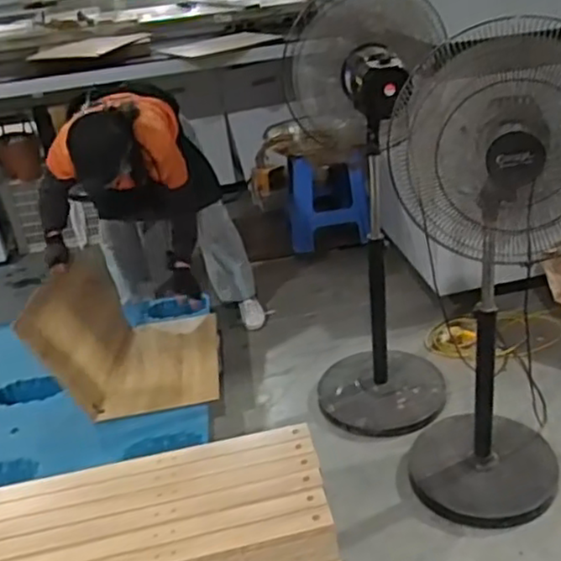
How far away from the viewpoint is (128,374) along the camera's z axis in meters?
2.17

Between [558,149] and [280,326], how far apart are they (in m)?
1.44

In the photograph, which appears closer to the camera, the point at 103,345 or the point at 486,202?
the point at 486,202

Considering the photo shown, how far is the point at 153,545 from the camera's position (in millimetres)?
1253

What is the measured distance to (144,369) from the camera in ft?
7.18

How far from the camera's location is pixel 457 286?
7.426ft

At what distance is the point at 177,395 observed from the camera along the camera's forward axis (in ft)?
6.75

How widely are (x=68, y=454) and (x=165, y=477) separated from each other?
63.7cm

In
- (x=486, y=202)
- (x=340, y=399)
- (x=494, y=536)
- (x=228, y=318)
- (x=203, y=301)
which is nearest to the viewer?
(x=486, y=202)

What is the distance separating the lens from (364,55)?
5.537 feet

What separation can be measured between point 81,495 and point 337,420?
86.5cm

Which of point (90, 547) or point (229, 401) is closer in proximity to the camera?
point (90, 547)

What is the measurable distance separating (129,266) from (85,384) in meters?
0.62

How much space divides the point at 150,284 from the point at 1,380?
2.170 feet

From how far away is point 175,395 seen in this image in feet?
6.74

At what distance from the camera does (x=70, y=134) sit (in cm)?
192.8

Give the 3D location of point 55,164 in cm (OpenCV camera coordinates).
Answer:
(-68.8, -35.8, 211.9)

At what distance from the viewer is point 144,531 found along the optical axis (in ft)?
4.21

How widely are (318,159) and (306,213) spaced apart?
230 mm

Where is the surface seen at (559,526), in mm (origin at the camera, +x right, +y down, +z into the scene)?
(727, 642, 1717)

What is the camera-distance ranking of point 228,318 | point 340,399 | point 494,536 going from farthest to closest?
point 228,318, point 340,399, point 494,536

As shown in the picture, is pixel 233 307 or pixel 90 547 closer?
pixel 90 547

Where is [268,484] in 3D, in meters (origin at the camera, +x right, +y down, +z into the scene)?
(-0.023, 0.402, 1.333)
